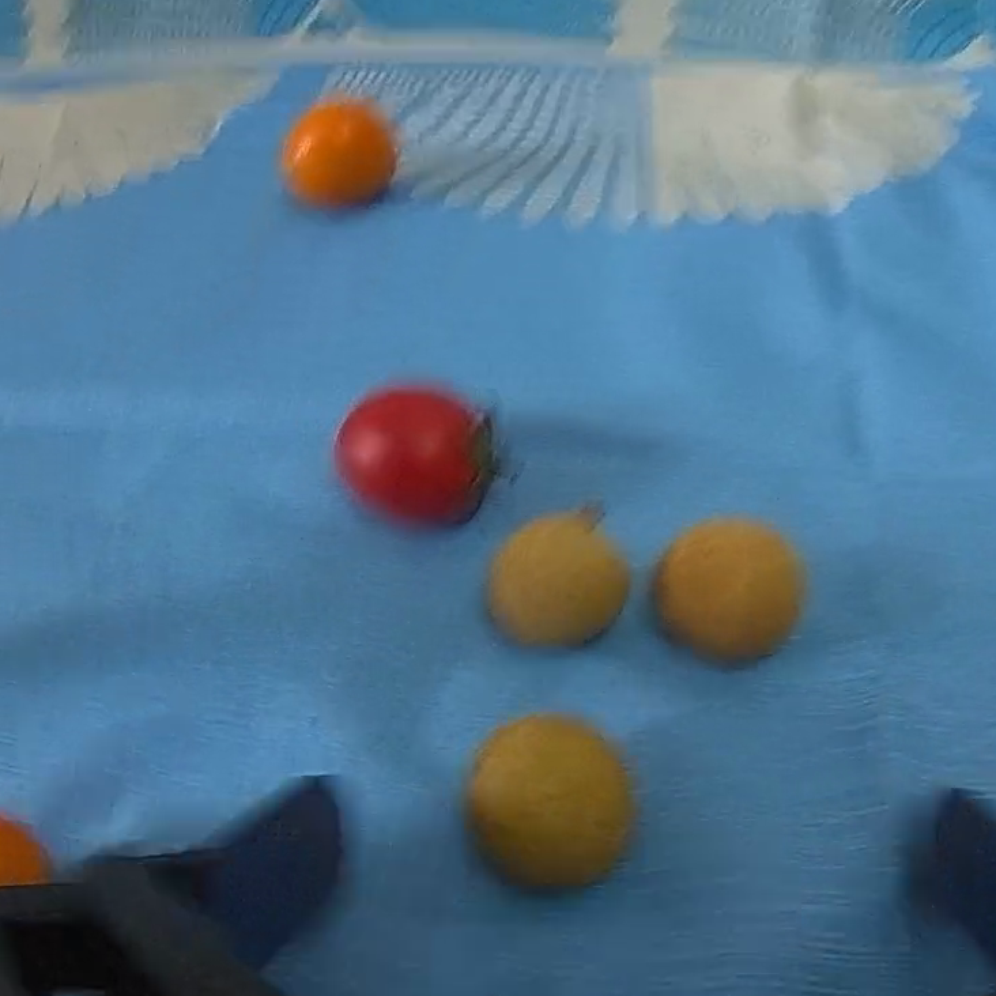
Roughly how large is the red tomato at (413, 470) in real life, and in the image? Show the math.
True span ≈ 3.0 cm
Endpoints: (413, 384), (413, 524)
Apparent span = 524 - 384 = 140 px
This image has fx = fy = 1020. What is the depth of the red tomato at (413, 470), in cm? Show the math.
Depth = focal length * true span / apparent span = 1020 * 3.0 / 140 = 21.9 cm
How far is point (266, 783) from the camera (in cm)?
16.3
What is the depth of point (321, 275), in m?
0.28
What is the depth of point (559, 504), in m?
0.21
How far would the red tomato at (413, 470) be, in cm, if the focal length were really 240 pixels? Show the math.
Depth = focal length * true span / apparent span = 240 * 3.0 / 140 = 5.1 cm
